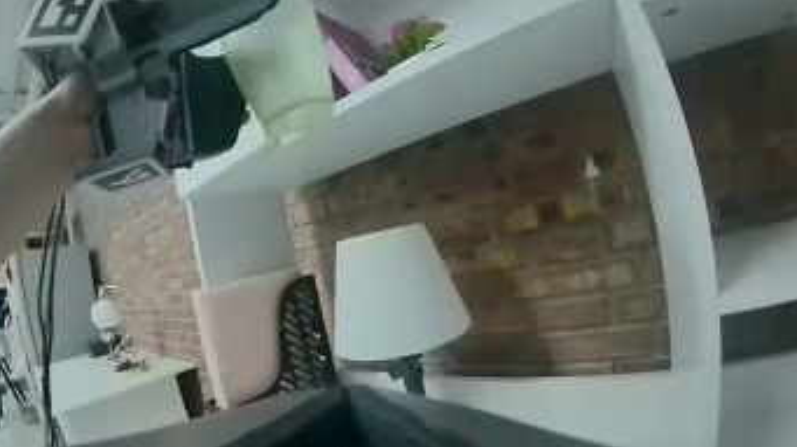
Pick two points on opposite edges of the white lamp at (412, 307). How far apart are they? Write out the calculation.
True size ~ 18.6 cm
Endpoints: (335, 307), (466, 307)
Apparent size = 466 - 335 = 131 px
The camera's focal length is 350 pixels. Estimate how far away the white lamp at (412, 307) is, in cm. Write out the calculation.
Depth = focal length * true size / apparent size = 350 * 18.6 / 131 = 49.7 cm
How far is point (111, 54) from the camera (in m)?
0.183
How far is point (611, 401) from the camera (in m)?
0.400
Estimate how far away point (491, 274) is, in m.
0.592
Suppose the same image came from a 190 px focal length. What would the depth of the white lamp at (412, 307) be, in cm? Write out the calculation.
Depth = focal length * true size / apparent size = 190 * 18.6 / 131 = 27.0 cm
